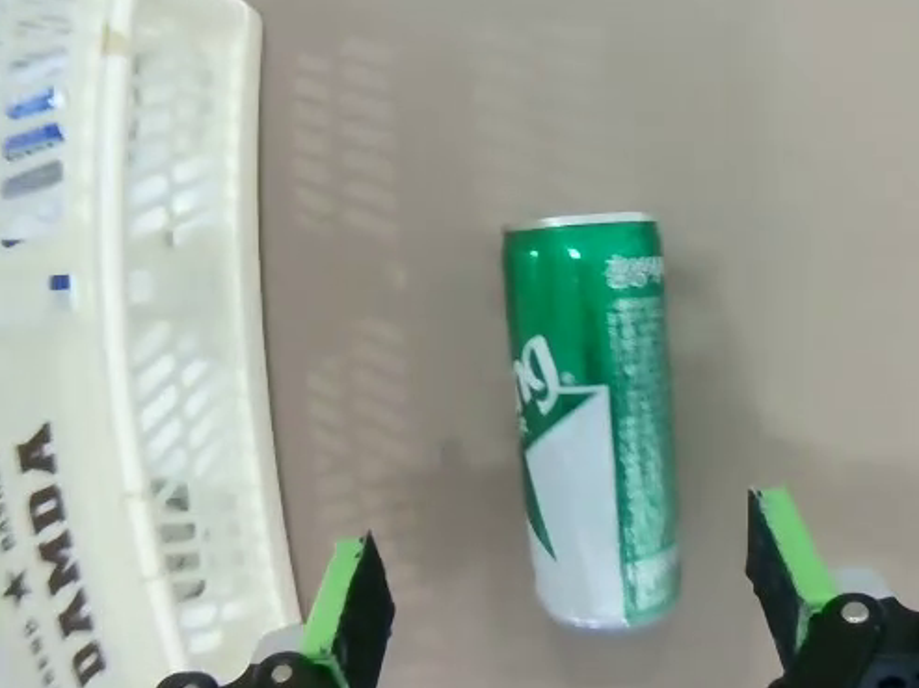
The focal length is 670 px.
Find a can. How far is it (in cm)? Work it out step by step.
Location: (585, 274)
Edge pixels: (520, 428), (670, 417)
Size in the image = √((670 − 520)² + (428 − 417)²) = 150 px
Actual size ≈ 4.7 cm
Distance = focal length × actual size ÷ size in the image = 670 × 4.7 ÷ 150 = 21.0 cm
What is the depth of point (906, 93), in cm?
22.7
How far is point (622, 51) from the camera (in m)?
0.236
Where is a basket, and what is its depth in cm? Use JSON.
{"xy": [121, 553], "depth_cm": 16.5}
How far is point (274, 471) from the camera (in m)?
0.262
